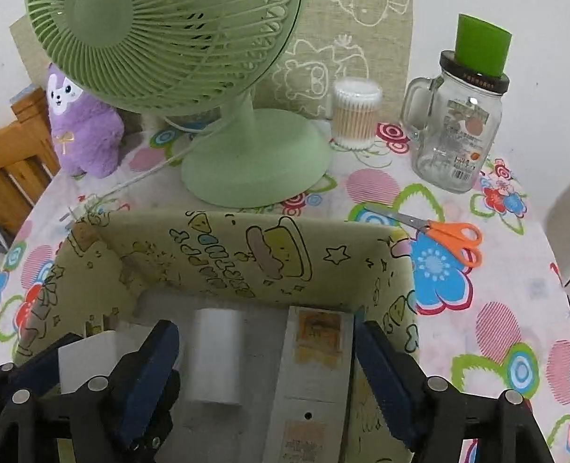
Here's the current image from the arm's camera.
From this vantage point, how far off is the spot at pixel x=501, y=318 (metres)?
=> 0.192
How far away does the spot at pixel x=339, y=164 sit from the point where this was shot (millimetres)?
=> 318
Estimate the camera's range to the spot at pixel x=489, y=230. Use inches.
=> 9.8
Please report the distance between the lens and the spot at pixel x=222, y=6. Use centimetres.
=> 11.0
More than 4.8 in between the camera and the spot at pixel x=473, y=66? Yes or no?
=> yes
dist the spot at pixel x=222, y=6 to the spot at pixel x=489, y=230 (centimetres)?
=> 30.2
